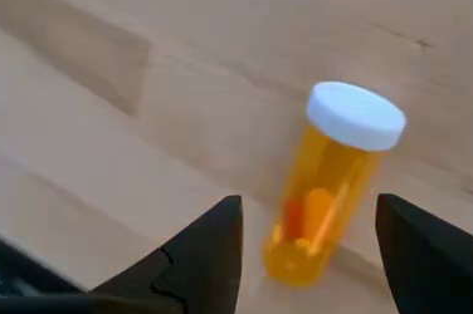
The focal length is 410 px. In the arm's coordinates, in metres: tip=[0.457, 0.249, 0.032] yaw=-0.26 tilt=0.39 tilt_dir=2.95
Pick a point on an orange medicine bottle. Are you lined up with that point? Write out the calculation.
Orange medicine bottle: at (326, 187)
Spot straight below the gripper: (333, 182)
Gap right in the picture ≈ -0.002 m
Gap up in the picture ≈ -0.003 m
Picture right, in the arm's axes = (cos(yaw), sin(yaw)) = (cos(-0.26), sin(-0.26)) = (0.966, -0.257)
Picture up, in the arm's axes = (-sin(yaw), cos(yaw)) = (0.257, 0.966)
Move = gap right × picture right + gap up × picture up = -0.002 × (0.966, -0.257) + (-0.003) × (0.257, 0.966) = (-0.003, -0.002) m
Goal = tip + move = (0.457, 0.249) + (-0.003, -0.002) = (0.454, 0.247) m
Length of the move = √((-0.003)² + (-0.002)²) = 0.004 m
Lined up (within 0.02 m)? 0.004 < 0.02, so yes
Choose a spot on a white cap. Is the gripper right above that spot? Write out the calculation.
White cap: at (356, 114)
Spot straight below the gripper: (333, 182)
Gap right in the picture ≈ 0.006 m
Gap up in the picture ≈ 0.023 m
Picture right, in the arm's axes = (cos(yaw), sin(yaw)) = (cos(-0.26), sin(-0.26)) = (0.966, -0.257)
Picture up, in the arm's axes = (-sin(yaw), cos(yaw)) = (0.257, 0.966)
Move = gap right × picture right + gap up × picture up = 0.006 × (0.966, -0.257) + 0.023 × (0.257, 0.966) = (0.012, 0.021) m
Goal = tip + move = (0.457, 0.249) + (0.012, 0.021) = (0.469, 0.270) m
Length of the move = √(0.012² + 0.021²) = 0.024 m
Lined up (within 0.02 m)? 0.024 ≥ 0.02, so no
